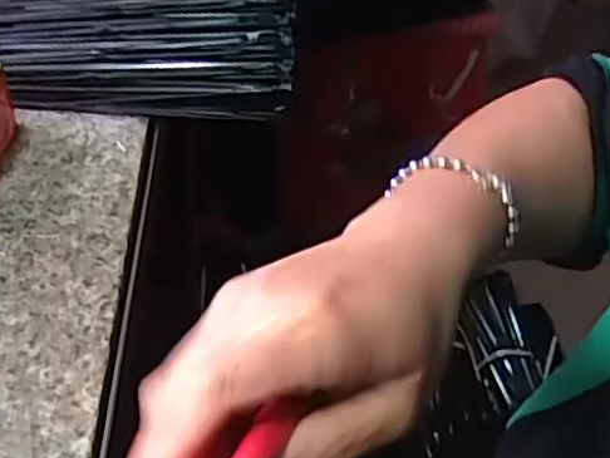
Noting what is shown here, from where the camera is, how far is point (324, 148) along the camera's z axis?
4.942ft

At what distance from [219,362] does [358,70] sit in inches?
44.11

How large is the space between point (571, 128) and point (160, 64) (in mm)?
267

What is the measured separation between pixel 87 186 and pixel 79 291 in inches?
3.20

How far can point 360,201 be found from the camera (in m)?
1.752

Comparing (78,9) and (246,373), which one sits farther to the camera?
(78,9)

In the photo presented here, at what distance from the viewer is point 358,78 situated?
1.288 meters

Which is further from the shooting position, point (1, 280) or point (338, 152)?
point (338, 152)

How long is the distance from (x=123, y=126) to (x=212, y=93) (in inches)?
2.42

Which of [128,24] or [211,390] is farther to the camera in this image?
[128,24]

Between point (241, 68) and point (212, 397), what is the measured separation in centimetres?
32.8

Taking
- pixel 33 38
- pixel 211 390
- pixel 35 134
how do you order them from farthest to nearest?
pixel 33 38 → pixel 35 134 → pixel 211 390

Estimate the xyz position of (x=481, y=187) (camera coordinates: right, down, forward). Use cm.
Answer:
(7.0, -1.6, 29.8)

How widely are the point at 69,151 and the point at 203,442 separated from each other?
305 mm

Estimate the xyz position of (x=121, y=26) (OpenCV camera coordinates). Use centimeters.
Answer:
(-13.2, -14.3, 51.2)

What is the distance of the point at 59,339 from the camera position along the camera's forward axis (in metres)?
0.350

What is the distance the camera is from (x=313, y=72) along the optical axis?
4.084 ft

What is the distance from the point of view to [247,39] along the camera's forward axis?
491 millimetres

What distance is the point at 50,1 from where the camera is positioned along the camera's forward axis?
537 millimetres

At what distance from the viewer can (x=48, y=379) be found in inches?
13.19

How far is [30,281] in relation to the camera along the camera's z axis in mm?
374

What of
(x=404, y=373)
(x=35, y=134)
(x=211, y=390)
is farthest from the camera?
(x=35, y=134)

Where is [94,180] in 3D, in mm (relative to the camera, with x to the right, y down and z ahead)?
(-129, -30, 430)
